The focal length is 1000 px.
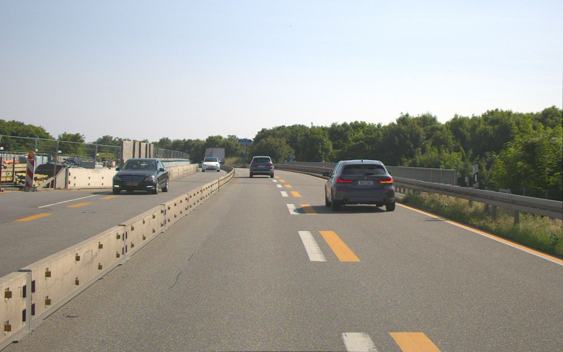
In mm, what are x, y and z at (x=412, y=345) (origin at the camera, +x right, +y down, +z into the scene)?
(1113, 1434, 8398)

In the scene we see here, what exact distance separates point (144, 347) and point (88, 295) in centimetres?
308

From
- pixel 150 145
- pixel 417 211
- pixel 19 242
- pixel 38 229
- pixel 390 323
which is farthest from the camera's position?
pixel 150 145

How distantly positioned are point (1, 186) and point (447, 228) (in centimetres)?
1914

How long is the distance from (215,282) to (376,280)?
2.03m

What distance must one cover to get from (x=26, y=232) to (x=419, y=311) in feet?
38.4

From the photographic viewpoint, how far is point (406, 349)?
322 inches

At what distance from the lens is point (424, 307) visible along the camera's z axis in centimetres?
1049

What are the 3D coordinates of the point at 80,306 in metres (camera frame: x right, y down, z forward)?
(-2.07, 1.38, 10.43)

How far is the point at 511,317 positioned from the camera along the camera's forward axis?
32.2ft

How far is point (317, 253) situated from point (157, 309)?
622cm

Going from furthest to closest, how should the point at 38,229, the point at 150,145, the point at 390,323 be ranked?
the point at 150,145
the point at 38,229
the point at 390,323

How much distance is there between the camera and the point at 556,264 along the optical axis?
14.6 meters

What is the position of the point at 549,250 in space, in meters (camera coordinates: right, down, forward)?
(4.53, 1.29, 16.83)

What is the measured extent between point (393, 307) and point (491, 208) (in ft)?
52.0

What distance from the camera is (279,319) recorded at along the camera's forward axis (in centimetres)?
963

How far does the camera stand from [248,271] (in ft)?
44.5

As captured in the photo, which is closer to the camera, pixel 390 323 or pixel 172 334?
pixel 172 334

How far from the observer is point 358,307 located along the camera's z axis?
10.4 m

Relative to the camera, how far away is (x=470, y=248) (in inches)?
670

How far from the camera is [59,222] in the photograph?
74.4 ft

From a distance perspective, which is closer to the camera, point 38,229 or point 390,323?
point 390,323

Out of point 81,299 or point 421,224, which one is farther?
point 421,224
